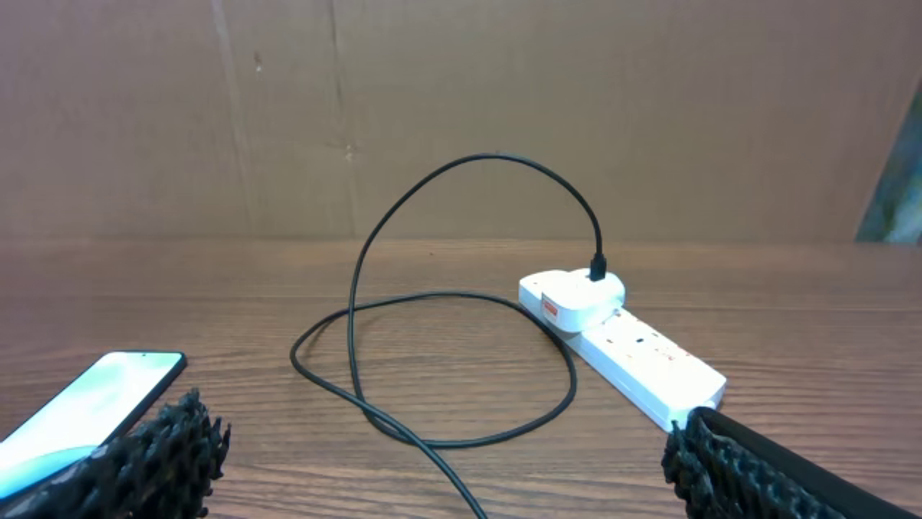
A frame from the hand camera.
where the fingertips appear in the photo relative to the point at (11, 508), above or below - Above
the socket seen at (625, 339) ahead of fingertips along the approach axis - 244 mm
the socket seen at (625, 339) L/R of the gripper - Right
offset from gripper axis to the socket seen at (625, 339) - 134 mm to the right, then 145 mm down
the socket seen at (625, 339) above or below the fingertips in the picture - Above
